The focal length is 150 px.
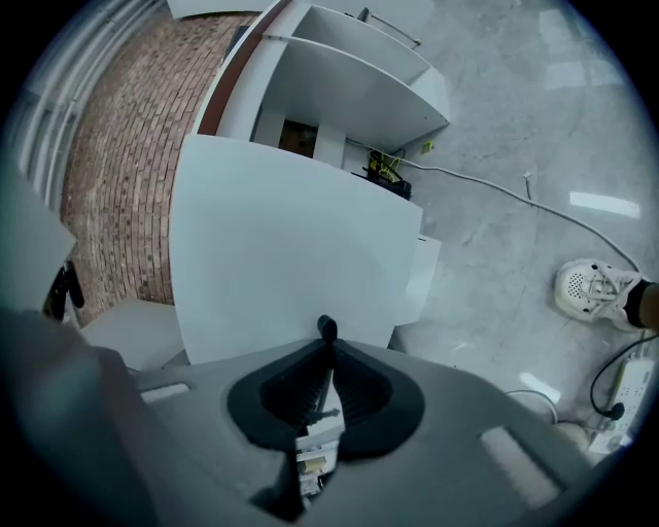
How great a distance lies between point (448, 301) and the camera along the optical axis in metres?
0.453

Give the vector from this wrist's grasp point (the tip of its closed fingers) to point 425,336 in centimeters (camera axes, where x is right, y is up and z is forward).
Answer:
(37.9, -22.2, 40.5)

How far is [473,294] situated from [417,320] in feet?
0.786

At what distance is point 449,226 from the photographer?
466mm

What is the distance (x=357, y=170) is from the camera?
2.599 ft

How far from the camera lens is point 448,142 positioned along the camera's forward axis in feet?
1.427

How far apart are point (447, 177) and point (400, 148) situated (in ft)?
1.209

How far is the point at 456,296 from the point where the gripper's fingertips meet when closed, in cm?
53.9

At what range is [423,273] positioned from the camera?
497 millimetres

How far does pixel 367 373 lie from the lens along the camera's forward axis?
0.066m

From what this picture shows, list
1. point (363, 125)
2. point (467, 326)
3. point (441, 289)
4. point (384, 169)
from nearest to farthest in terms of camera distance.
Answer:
point (467, 326), point (441, 289), point (363, 125), point (384, 169)

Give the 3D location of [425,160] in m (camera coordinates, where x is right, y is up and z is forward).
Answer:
(0.427, 0.459, 0.546)

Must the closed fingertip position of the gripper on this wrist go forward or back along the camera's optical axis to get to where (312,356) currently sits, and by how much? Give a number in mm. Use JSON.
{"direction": "back", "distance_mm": 20}

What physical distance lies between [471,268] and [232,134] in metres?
0.731

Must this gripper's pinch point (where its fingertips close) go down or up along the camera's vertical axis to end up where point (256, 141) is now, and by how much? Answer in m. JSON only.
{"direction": "up", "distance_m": 0.599}

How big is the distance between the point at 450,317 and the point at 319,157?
2.828 feet

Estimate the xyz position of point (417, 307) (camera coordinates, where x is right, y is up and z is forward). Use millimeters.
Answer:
(334, -161, 530)

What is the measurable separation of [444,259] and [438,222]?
0.472ft

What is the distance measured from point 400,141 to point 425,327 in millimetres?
875

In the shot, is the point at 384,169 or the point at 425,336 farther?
the point at 384,169

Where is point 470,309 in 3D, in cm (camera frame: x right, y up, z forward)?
(44.2, -14.1, 37.9)

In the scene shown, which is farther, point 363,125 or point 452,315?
point 363,125

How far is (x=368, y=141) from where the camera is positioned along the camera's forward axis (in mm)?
693

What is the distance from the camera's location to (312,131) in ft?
2.209

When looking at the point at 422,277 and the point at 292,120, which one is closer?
the point at 422,277

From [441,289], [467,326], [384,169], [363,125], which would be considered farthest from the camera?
[384,169]

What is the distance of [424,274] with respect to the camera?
1.643 feet
